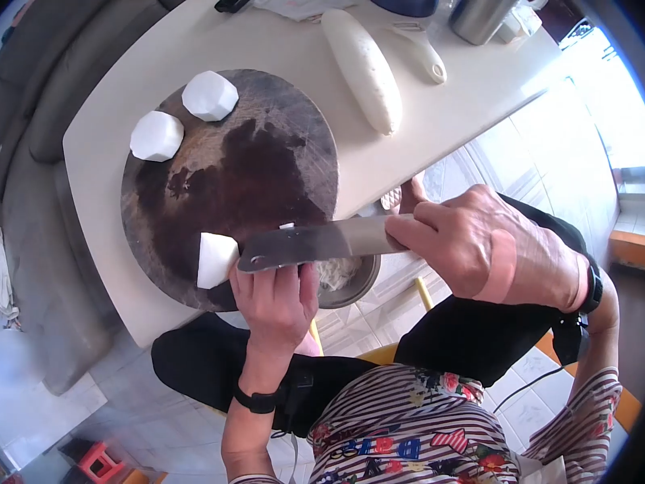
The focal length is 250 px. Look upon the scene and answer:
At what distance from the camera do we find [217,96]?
0.222 meters

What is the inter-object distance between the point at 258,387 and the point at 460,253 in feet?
0.873

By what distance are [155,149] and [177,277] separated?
16.6 centimetres

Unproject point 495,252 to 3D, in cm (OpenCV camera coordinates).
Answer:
(11.0, 0.5, 12.9)

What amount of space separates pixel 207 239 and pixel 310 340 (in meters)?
0.495

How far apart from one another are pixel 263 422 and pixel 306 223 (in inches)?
10.93

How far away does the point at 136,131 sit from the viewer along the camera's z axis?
8.82 inches

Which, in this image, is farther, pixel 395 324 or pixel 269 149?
pixel 395 324

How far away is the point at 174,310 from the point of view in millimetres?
327

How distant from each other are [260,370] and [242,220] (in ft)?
0.582

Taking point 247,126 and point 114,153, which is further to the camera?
point 114,153

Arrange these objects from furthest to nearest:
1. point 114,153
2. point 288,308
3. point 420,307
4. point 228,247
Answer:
point 420,307
point 114,153
point 228,247
point 288,308

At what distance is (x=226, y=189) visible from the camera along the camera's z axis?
0.267m

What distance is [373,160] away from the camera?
0.285 m

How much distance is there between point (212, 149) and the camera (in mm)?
263

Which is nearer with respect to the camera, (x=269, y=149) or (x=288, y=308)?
(x=288, y=308)

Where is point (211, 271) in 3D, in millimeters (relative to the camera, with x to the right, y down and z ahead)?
(-111, 29, 230)

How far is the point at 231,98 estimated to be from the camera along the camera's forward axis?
0.794ft

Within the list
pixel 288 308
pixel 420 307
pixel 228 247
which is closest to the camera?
pixel 288 308

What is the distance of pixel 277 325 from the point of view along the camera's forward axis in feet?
0.729

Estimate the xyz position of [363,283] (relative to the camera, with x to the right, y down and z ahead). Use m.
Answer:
(0.122, 0.122, 0.726)

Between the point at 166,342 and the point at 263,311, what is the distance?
0.774ft

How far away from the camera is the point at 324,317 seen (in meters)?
0.796
